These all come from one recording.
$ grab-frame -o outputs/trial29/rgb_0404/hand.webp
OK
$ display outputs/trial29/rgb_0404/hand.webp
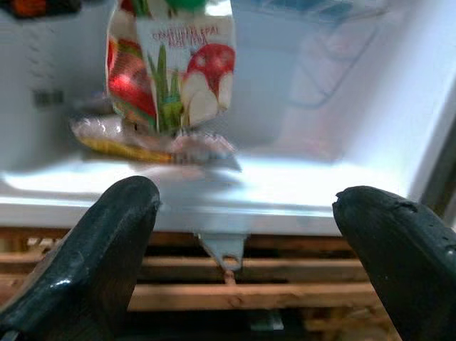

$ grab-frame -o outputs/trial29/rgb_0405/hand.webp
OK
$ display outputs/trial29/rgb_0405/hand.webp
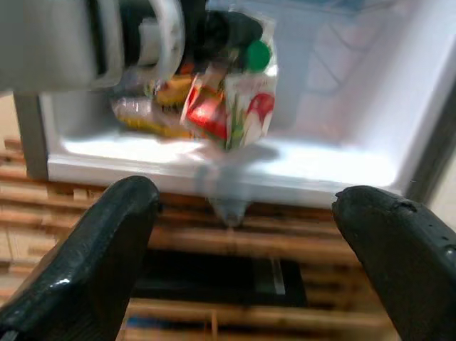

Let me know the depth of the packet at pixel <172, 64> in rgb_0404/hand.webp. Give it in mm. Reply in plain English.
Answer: The packet at pixel <172, 64> in rgb_0404/hand.webp has a depth from the camera of 232 mm.
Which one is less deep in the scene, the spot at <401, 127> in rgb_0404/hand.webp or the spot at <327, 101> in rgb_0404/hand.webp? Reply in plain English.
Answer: Of the two, the spot at <401, 127> in rgb_0404/hand.webp and the spot at <327, 101> in rgb_0404/hand.webp, the one nearest the camera is the spot at <401, 127> in rgb_0404/hand.webp.
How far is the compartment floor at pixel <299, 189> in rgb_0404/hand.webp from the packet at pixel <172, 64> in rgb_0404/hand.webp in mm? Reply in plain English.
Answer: The distance from the compartment floor at pixel <299, 189> in rgb_0404/hand.webp to the packet at pixel <172, 64> in rgb_0404/hand.webp is 171 mm.
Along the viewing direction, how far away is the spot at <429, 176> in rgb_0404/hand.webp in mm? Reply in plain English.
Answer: The distance between the lens and the spot at <429, 176> in rgb_0404/hand.webp is 272 mm.
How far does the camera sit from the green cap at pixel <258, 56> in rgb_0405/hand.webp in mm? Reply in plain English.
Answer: The range from the camera to the green cap at pixel <258, 56> in rgb_0405/hand.webp is 257 mm.
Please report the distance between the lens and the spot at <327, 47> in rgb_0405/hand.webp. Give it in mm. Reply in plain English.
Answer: The spot at <327, 47> in rgb_0405/hand.webp lies at roughly 439 mm from the camera.
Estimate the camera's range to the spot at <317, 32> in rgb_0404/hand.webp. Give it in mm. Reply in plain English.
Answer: The camera is separated from the spot at <317, 32> in rgb_0404/hand.webp by 414 mm.
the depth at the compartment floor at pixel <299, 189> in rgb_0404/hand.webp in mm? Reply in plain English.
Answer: The image puts the compartment floor at pixel <299, 189> in rgb_0404/hand.webp at a depth of 297 mm.
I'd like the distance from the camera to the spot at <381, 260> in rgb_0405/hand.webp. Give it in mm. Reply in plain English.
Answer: The image puts the spot at <381, 260> in rgb_0405/hand.webp at a depth of 78 mm.
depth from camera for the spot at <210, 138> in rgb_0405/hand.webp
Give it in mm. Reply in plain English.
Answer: The distance from the camera to the spot at <210, 138> in rgb_0405/hand.webp is 298 mm.
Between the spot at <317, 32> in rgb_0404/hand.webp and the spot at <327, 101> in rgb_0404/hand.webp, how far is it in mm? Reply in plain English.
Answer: A string stretched from the spot at <327, 101> in rgb_0404/hand.webp to the spot at <317, 32> in rgb_0404/hand.webp would measure 99 mm.
